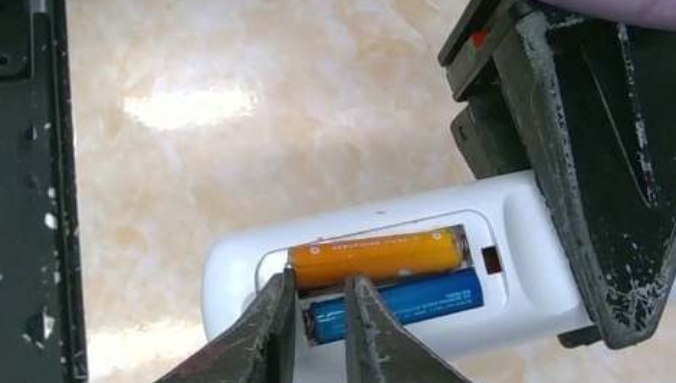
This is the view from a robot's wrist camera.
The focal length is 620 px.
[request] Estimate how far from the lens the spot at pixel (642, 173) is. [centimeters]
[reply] 15.2 centimeters
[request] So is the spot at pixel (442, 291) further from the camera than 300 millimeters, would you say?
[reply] no
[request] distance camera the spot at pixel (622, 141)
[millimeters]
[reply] 153 millimeters
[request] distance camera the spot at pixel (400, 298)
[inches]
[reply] 6.0 inches
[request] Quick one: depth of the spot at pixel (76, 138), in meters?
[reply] 0.398 meters
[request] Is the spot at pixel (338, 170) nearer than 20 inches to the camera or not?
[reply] yes
